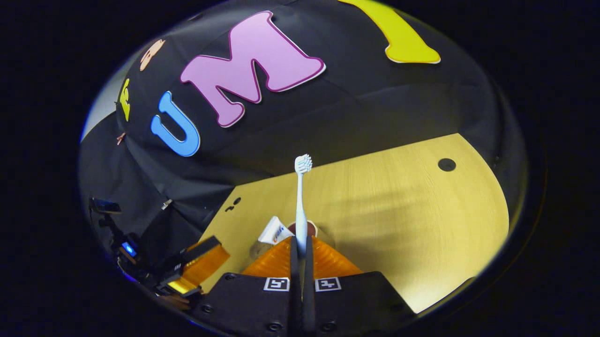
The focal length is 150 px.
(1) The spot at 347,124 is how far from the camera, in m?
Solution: 0.373
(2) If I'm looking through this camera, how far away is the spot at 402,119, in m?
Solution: 0.313
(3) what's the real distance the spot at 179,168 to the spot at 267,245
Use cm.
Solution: 76.5
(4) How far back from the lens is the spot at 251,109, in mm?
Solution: 368
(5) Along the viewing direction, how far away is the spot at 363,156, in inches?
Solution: 18.3
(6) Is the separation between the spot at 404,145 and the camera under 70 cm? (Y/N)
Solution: Y
